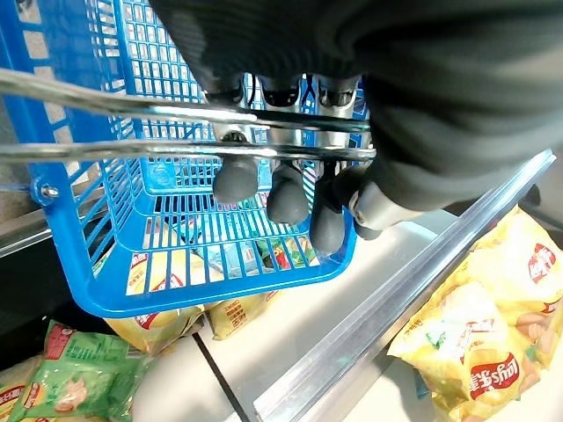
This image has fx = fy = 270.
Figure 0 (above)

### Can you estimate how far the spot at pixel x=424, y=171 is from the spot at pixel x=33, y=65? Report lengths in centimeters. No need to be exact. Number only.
18

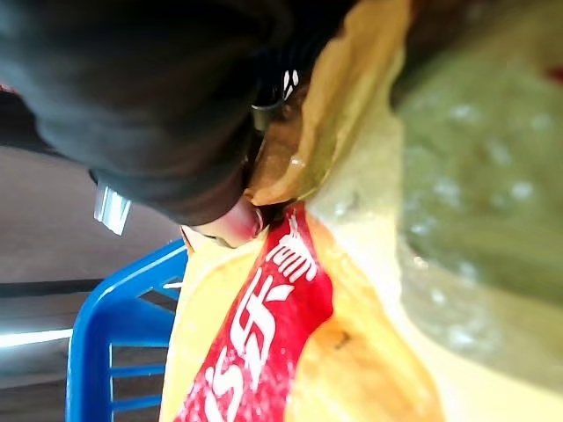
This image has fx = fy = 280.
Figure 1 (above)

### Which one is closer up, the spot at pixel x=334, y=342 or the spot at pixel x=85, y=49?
spot at pixel x=85, y=49

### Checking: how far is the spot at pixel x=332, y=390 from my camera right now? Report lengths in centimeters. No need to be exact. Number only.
6

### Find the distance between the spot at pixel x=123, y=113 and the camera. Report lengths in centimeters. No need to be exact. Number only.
5

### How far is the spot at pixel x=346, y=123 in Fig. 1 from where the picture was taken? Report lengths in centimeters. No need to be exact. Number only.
7

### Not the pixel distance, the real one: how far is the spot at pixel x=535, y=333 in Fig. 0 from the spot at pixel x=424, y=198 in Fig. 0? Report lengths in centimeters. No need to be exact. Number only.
53

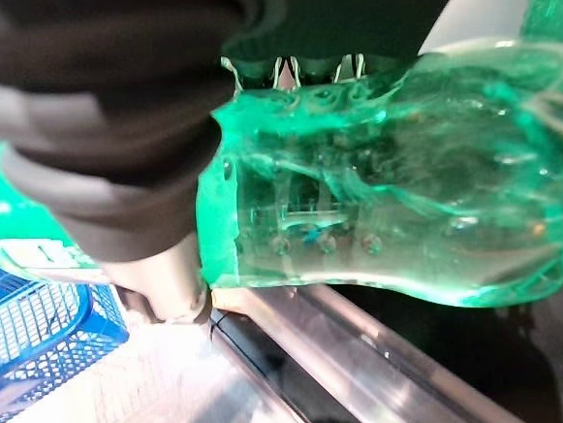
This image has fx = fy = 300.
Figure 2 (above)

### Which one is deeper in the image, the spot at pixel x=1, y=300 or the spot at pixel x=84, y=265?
spot at pixel x=1, y=300

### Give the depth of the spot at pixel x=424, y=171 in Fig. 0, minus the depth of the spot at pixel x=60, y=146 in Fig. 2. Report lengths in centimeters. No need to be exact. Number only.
2

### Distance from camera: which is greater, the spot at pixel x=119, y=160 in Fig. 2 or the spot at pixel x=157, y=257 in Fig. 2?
spot at pixel x=157, y=257 in Fig. 2

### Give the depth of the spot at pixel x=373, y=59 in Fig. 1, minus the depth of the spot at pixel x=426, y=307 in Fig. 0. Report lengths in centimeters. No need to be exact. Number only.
-31

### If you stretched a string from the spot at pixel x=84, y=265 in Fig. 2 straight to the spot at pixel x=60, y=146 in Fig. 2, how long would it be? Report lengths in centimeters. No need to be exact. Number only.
8

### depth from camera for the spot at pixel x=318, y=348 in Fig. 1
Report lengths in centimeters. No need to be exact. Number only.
7

